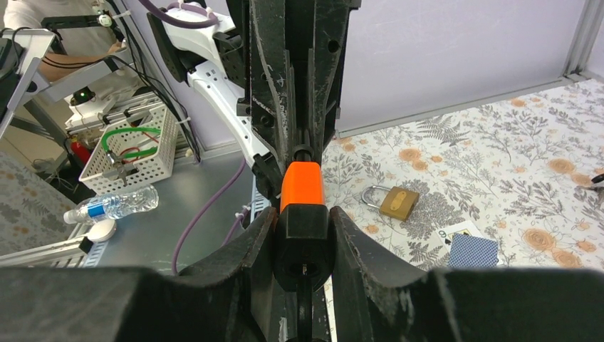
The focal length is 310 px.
Judge whether the spot at [40, 117] lies more than 90 cm away from the camera.
Answer:
yes
Estimate the camera's range to the spot at [183, 159]. Use cm. Leave out the unit.
Answer:
86.1
Which has more distance from the camera: the spot at [458, 126] or the spot at [570, 242]?
Answer:
spot at [458, 126]
How far away does the spot at [283, 224] sit from the point where this was shot? Use cm. Leave out the unit.
Answer:
11.4
I'd like the distance from the camera to the spot at [243, 252]. Use cm. Leave out the unit.
Answer:
8.8
How far does the camera sit from the spot at [312, 122]? Use cm. Leave out the unit.
Answer:
16.7
How far would I have to move to get from the spot at [243, 252] to the spot at [570, 242] in a straight line? Use cm. Leave out the unit.
Answer:
54.6
Please give distance of the spot at [283, 224] from the spot at [40, 117]. Use cm. Leave out the unit.
Answer:
301.1
